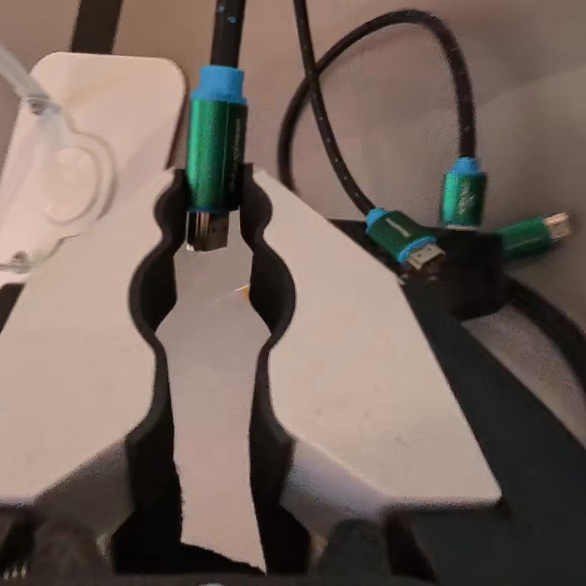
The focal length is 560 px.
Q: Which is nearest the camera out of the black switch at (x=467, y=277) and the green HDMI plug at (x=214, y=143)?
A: The green HDMI plug.
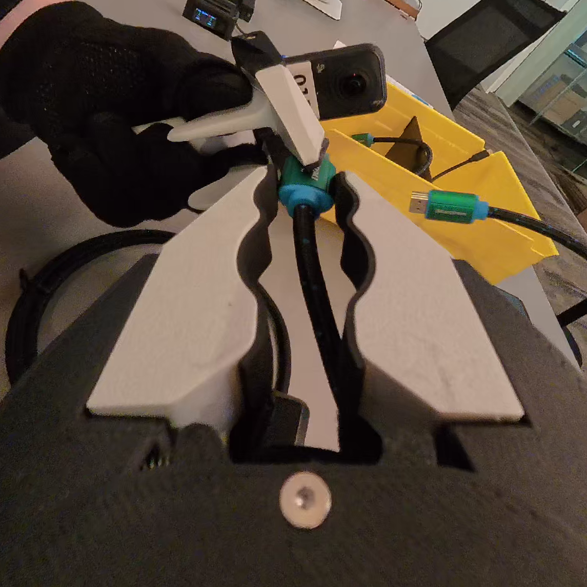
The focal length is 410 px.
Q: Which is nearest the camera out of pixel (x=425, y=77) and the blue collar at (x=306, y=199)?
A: The blue collar at (x=306, y=199).
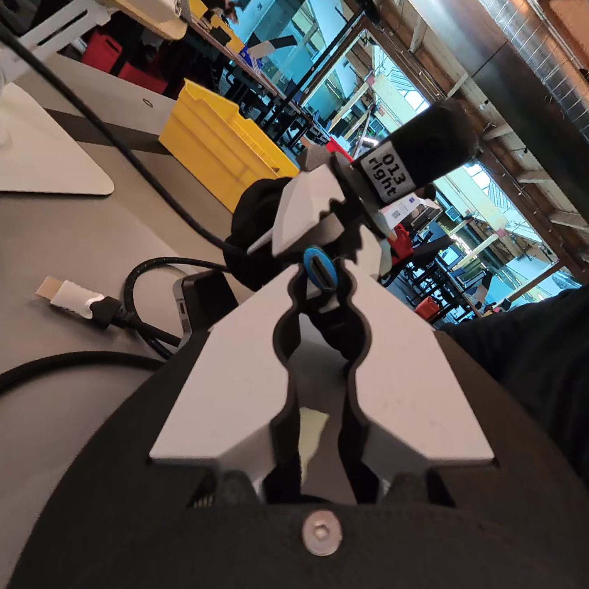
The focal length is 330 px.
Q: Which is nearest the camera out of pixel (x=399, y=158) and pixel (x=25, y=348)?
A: Pixel (x=25, y=348).
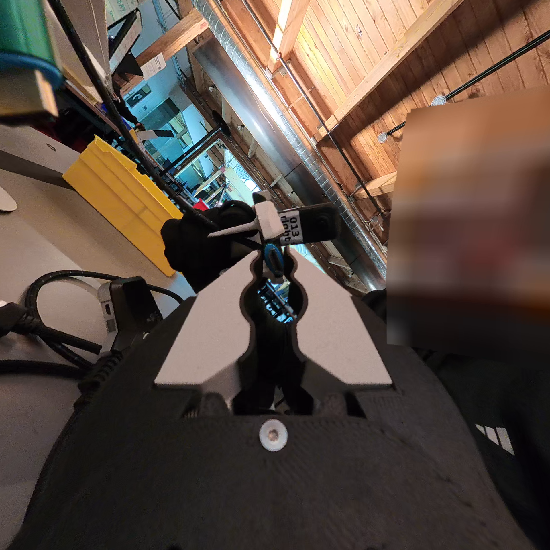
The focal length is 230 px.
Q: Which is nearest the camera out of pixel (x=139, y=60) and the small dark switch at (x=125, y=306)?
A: The small dark switch at (x=125, y=306).
